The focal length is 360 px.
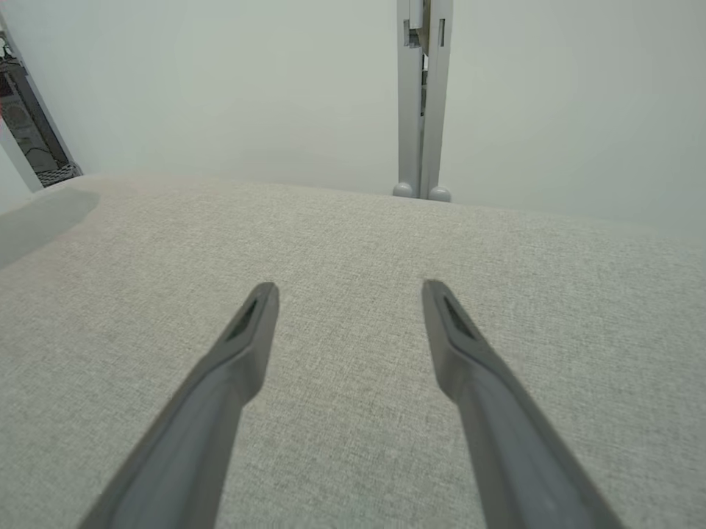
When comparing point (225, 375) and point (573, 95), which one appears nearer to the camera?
point (225, 375)

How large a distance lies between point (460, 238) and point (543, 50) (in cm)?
38.1

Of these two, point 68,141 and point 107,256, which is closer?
point 107,256

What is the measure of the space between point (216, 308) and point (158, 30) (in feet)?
2.385

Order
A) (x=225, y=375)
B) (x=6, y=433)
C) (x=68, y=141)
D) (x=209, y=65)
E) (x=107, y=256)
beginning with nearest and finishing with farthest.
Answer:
(x=225, y=375) < (x=6, y=433) < (x=107, y=256) < (x=209, y=65) < (x=68, y=141)

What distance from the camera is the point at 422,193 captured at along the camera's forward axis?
695 mm

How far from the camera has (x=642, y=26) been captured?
45.0 centimetres

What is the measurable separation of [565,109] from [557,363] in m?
0.479

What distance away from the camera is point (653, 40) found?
453 mm

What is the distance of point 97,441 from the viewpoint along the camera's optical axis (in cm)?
17.7

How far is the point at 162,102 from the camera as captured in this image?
78.6 cm

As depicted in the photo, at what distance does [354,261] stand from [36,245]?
32.5 centimetres

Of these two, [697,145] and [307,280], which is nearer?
[307,280]

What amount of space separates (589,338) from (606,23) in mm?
471

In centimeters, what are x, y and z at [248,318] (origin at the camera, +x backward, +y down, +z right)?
(-9.1, 1.4, -2.7)

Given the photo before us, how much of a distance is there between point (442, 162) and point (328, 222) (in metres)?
0.383

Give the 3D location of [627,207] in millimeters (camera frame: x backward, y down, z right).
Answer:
(-578, -89, 429)

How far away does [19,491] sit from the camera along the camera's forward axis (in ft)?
0.530

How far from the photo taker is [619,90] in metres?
0.496

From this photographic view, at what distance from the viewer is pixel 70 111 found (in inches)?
35.62

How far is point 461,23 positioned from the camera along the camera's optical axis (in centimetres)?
51.6

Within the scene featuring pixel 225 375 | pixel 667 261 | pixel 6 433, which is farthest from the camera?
pixel 667 261

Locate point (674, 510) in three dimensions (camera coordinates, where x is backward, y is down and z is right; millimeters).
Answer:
(-140, 96, 126)
